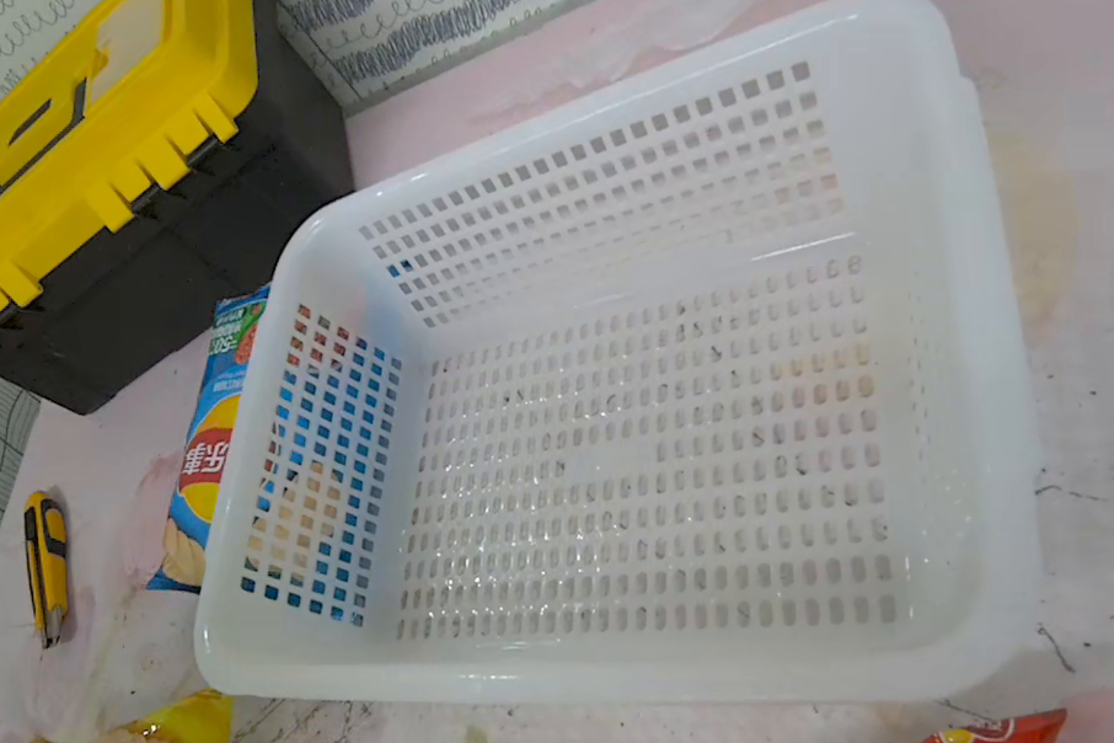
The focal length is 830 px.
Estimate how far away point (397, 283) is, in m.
0.508
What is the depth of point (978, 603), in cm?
23.2
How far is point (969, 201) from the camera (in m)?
0.278
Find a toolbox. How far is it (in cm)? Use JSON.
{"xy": [119, 202], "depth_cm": 56.4}
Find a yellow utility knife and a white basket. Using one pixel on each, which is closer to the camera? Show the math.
Yellow utility knife: at (46, 524), depth ≈ 70.2 cm
White basket: at (636, 448), depth ≈ 43.2 cm
Comparison: 43.2 < 70.2
Closer to the camera: white basket
